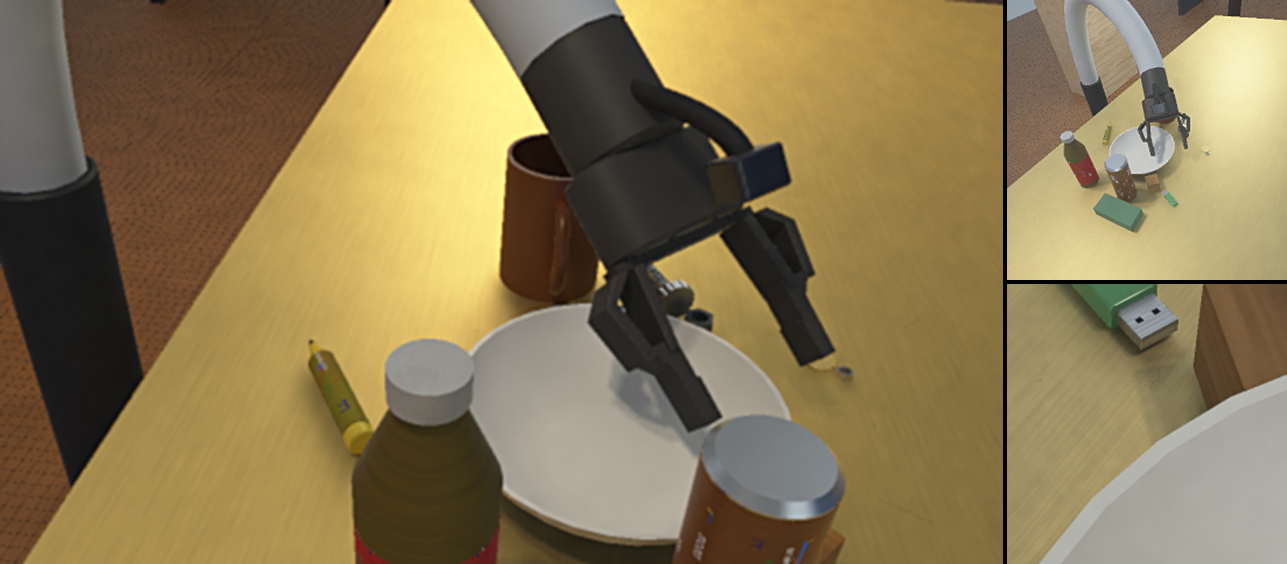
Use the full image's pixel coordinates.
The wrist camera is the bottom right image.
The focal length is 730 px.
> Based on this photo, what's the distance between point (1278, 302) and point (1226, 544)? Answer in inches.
2.2 inches
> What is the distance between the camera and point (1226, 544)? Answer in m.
0.145 meters
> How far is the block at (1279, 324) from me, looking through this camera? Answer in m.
0.162 meters
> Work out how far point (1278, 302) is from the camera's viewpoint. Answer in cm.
16.6 centimeters
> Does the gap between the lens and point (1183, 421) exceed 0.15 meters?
yes
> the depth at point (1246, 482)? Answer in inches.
5.7 inches
